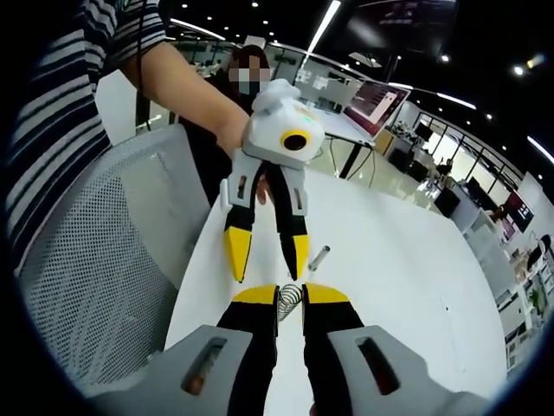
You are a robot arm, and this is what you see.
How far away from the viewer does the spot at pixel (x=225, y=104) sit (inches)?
8.4 inches

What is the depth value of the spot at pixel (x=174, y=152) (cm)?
23.6 centimetres

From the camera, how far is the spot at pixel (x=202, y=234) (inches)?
11.2 inches

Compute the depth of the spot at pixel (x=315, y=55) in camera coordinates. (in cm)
408.7 centimetres

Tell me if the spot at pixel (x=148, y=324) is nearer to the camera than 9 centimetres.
no

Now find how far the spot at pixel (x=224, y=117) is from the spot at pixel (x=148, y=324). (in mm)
295 millimetres

